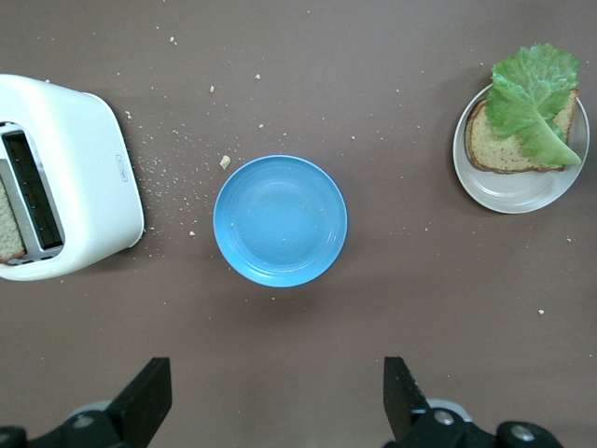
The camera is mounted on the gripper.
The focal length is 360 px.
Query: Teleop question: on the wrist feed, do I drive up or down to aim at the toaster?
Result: Up.
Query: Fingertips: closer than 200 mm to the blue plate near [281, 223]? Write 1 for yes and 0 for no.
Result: 0
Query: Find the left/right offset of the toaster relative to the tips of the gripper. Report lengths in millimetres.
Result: Left 246 mm.
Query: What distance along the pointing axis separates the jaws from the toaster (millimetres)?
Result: 237 mm.
